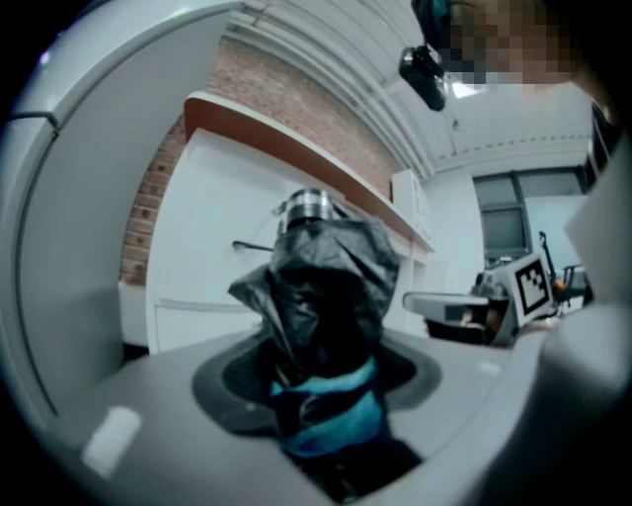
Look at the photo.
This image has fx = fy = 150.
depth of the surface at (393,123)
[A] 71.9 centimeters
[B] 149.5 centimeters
[B] 149.5 centimeters
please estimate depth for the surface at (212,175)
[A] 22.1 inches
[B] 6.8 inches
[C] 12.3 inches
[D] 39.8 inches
[B] 6.8 inches
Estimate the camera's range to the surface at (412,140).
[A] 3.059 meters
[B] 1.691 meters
[B] 1.691 meters
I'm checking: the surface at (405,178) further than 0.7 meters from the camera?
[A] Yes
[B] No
[A] Yes
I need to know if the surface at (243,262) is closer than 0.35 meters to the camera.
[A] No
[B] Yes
[B] Yes
